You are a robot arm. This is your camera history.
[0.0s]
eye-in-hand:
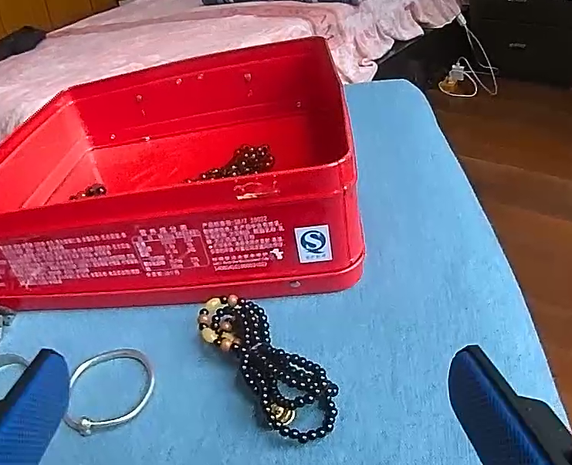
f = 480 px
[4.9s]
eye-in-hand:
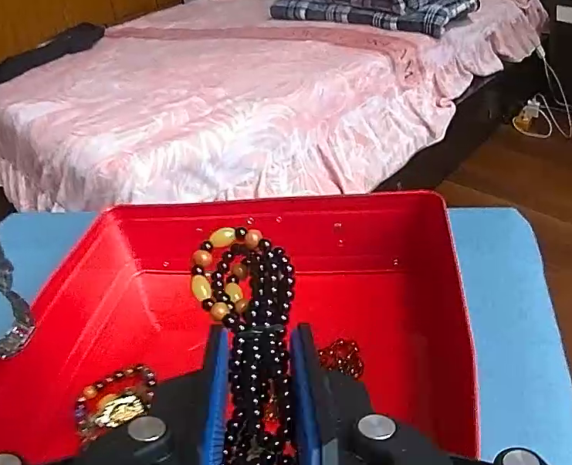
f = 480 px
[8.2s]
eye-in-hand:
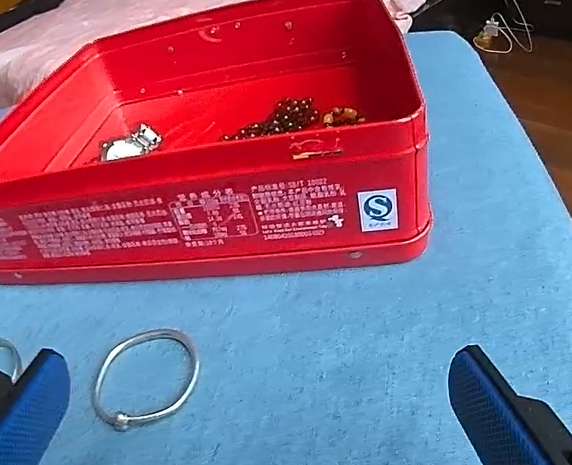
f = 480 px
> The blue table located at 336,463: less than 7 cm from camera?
no
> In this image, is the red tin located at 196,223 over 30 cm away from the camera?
no
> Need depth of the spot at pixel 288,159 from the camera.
16.7 cm
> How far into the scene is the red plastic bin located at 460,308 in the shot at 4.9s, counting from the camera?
21.2 cm
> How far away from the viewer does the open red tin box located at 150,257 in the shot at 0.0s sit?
21.5 cm
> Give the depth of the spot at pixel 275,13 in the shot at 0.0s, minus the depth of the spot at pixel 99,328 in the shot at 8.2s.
97.3 cm
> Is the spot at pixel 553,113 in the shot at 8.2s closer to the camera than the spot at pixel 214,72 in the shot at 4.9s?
no
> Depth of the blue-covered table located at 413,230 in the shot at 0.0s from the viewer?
25.5 cm
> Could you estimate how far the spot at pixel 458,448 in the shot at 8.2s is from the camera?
13.3 cm
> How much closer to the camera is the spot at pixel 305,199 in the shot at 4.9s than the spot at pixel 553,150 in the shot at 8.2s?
75.6 cm
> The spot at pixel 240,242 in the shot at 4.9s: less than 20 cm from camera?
yes
